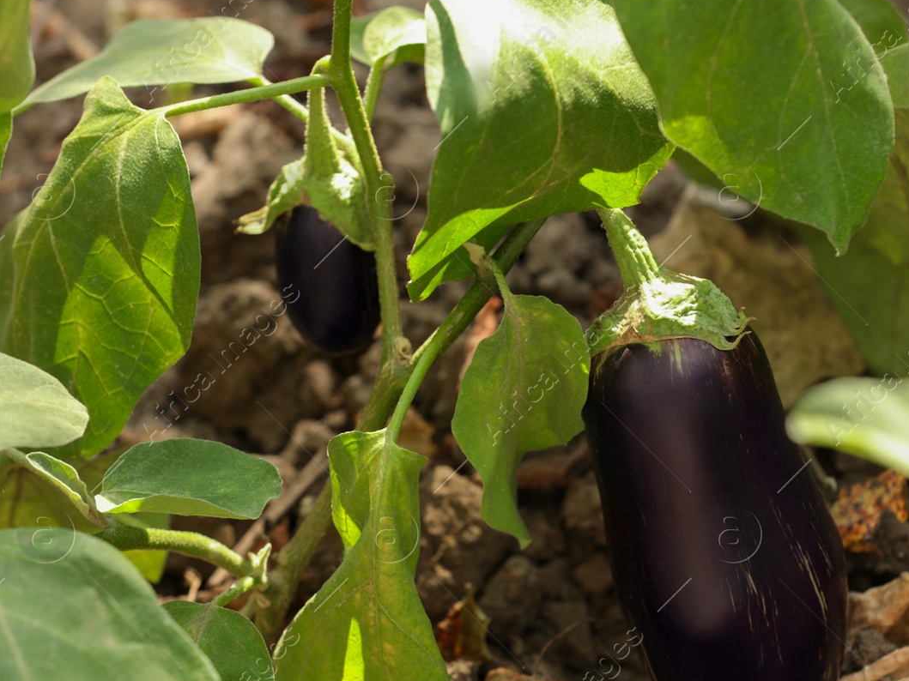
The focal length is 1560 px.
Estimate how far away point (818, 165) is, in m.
0.49
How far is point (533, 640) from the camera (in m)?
0.67
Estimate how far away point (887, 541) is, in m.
0.66
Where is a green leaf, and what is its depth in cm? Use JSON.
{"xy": [105, 264], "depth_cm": 56.4}
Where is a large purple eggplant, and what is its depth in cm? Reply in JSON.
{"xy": [717, 537], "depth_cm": 55.5}
